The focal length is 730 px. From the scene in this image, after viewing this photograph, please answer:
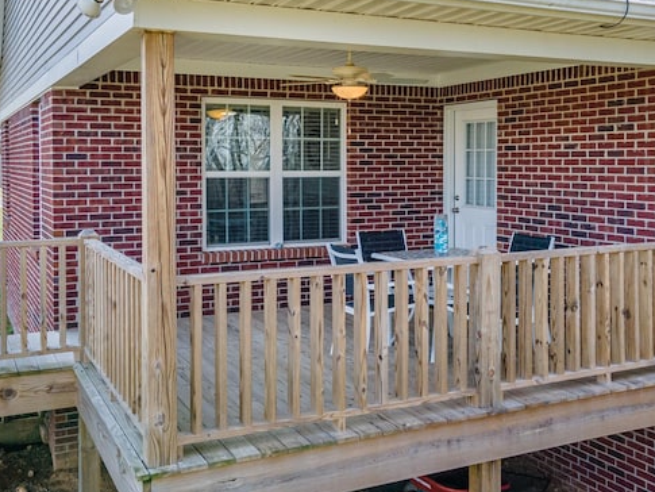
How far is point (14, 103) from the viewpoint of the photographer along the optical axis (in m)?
9.13

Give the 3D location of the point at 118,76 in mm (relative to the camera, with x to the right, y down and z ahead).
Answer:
(-1909, -1546, 6624)

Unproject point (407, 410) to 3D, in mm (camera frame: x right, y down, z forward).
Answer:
(496, 1019, 4581)

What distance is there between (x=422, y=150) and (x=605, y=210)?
2.64 meters

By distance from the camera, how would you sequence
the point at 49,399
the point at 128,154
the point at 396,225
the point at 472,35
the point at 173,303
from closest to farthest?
1. the point at 173,303
2. the point at 472,35
3. the point at 49,399
4. the point at 128,154
5. the point at 396,225

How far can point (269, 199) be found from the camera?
25.0 feet

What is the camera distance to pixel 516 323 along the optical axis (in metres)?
4.98

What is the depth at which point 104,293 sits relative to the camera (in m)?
4.95

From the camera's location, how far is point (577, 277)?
4.93m

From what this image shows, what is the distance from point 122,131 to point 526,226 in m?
3.93

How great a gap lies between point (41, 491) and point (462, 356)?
14.1 ft

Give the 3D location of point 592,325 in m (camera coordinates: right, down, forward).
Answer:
(1.80, 0.54, 4.99)

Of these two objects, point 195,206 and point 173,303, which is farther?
point 195,206

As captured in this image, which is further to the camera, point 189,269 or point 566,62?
point 189,269

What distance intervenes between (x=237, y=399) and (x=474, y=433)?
5.03 ft

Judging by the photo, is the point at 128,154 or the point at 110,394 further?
the point at 128,154

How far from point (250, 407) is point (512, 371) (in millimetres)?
1761

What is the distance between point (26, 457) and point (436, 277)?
492 cm

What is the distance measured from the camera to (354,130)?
26.1 ft

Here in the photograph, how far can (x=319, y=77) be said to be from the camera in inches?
269

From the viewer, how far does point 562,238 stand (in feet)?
21.9

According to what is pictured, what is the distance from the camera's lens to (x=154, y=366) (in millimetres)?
3714

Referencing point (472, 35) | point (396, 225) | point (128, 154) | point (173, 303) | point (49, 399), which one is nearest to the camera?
point (173, 303)
